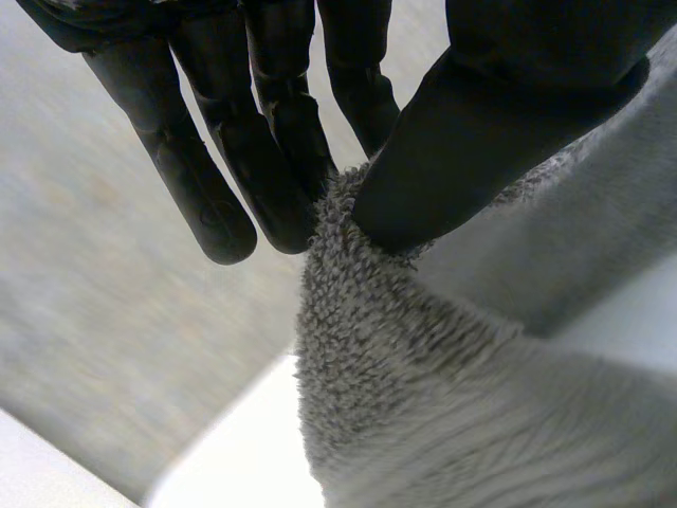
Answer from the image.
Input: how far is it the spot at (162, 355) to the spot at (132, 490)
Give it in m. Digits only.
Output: 0.230
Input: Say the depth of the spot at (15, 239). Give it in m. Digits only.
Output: 0.597
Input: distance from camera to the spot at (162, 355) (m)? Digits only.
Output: 0.687
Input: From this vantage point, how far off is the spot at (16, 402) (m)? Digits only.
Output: 0.615
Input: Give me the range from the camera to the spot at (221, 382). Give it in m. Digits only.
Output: 0.728
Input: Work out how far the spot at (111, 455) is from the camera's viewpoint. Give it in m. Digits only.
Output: 0.672
